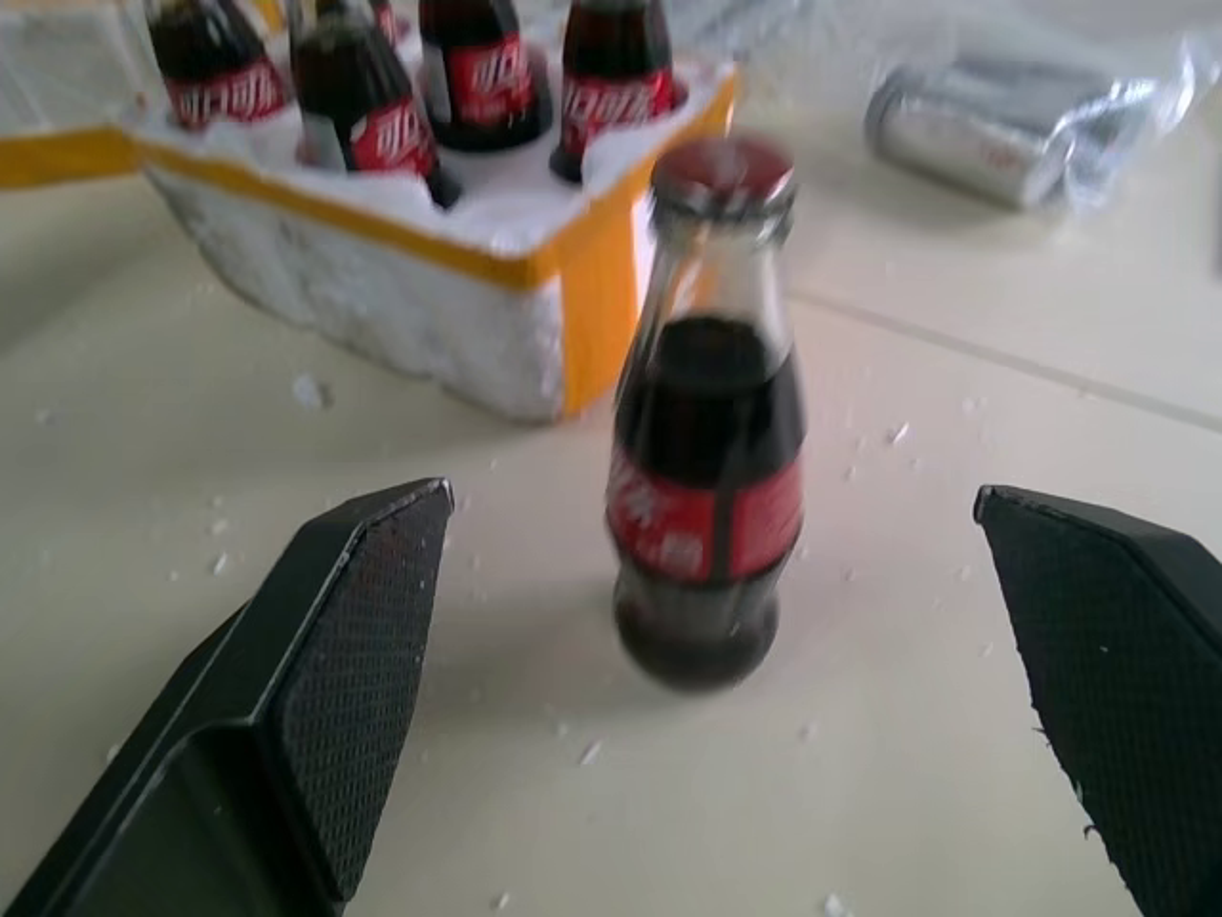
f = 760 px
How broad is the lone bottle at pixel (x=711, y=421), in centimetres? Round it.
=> About 4 cm
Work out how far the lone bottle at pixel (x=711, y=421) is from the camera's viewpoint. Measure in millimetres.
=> About 167 mm
